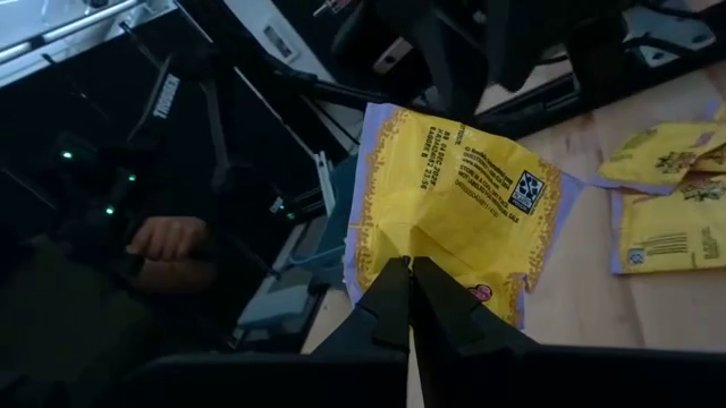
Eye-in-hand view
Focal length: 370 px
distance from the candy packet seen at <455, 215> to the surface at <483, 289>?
approximately 2.4 centimeters
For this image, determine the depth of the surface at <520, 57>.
approximately 12.5 centimeters
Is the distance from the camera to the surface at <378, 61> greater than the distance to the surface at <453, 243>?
yes
